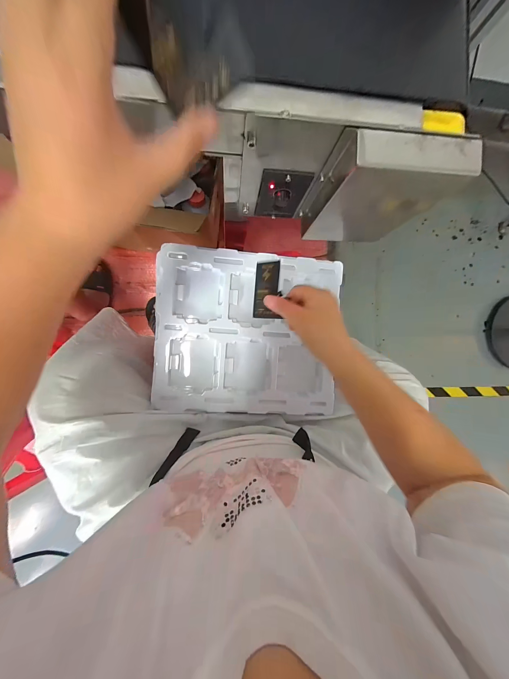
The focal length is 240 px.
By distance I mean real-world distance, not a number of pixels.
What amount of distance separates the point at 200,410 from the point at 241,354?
0.389ft

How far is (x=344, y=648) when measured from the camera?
132mm

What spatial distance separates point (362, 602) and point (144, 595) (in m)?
0.129

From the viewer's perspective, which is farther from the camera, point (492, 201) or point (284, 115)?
point (492, 201)

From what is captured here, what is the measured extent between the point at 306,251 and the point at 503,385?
1.106m

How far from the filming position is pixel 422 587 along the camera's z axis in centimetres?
14.1

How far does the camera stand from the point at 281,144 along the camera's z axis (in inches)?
13.15

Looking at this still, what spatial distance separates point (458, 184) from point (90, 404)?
1.462 metres

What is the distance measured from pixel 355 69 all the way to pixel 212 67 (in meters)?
0.387

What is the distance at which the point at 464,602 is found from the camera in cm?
12.8

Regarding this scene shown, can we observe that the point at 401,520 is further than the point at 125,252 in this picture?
No

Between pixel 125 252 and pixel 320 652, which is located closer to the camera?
pixel 320 652

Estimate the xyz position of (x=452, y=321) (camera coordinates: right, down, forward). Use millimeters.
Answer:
(876, -82, 1068)

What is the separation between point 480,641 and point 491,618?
1.2cm

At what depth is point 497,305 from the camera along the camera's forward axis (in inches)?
42.43

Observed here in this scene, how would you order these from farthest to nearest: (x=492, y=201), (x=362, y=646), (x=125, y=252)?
(x=492, y=201)
(x=125, y=252)
(x=362, y=646)

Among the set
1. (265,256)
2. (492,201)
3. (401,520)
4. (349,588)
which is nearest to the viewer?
(349,588)

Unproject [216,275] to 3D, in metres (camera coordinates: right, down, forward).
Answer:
(-0.067, -0.110, 0.419)

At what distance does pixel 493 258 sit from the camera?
3.477ft

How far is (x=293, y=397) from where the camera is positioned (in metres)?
0.432

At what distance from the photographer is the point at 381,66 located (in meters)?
0.355

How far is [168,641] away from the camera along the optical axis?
0.415 feet

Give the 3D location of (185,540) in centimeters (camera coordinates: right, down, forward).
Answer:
(-4.8, 14.1, 17.0)
